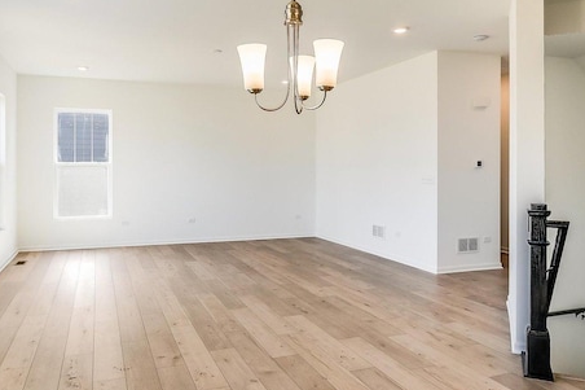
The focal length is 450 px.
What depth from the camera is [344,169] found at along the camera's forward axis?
7.50 meters

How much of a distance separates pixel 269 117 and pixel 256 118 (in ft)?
0.82

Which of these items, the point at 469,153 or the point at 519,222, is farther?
the point at 469,153

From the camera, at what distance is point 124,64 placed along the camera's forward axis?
5.81m

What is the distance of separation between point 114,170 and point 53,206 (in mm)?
1073

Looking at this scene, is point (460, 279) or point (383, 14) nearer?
point (383, 14)

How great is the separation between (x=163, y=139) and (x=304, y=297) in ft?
13.2

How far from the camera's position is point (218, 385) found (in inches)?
106

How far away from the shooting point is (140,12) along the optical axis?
3.80 m

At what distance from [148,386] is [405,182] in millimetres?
4417

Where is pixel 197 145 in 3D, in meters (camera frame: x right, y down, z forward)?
(-1.62, -0.84, 7.52)

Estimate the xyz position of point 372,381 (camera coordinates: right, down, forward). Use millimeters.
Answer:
(464, 1109, 2842)

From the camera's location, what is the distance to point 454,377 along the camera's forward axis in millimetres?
2953

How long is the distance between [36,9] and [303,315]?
3534mm

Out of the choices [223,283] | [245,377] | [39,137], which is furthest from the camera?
[39,137]

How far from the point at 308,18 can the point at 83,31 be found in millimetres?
2267

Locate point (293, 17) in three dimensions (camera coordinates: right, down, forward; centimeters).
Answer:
(0, -93, 233)

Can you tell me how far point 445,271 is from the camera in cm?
572

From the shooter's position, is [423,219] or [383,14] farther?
[423,219]

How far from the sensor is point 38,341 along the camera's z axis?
325 cm

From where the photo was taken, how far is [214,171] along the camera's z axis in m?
7.66

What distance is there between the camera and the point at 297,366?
3.00m

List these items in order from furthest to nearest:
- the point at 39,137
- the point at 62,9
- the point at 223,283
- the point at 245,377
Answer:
the point at 39,137 > the point at 223,283 > the point at 62,9 > the point at 245,377
